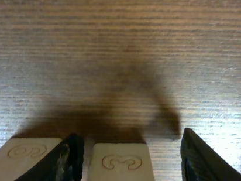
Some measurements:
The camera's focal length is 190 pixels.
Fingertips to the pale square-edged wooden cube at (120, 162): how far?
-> 1.2 cm
